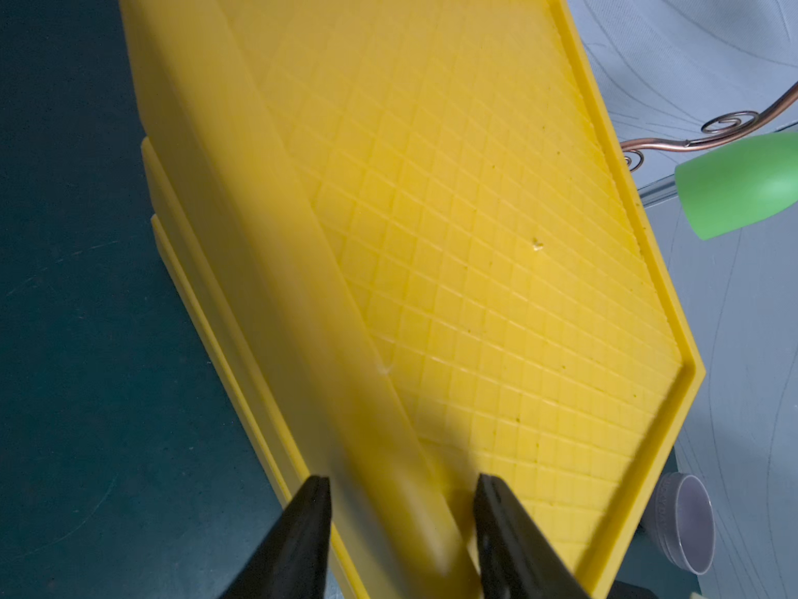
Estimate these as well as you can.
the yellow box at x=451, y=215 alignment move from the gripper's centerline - 0.5 inches right; 2.5 inches up
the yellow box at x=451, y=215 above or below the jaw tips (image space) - above
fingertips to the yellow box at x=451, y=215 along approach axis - 1.7 inches
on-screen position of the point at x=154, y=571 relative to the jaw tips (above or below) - below
